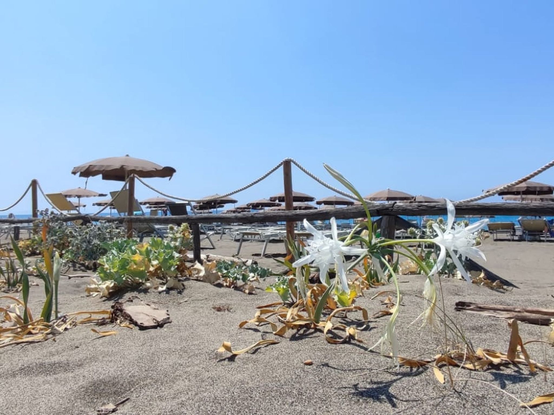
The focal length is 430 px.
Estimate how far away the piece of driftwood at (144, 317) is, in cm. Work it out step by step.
Edge pixels: (111, 313), (170, 319)
Real span ≈ 32.1 cm
Span in pixels = √((170 - 111)² + (319 - 313)²) = 59 px
Depth = focal length × real span / span in pixels = 430 × 32.1 / 59 = 233.9 cm
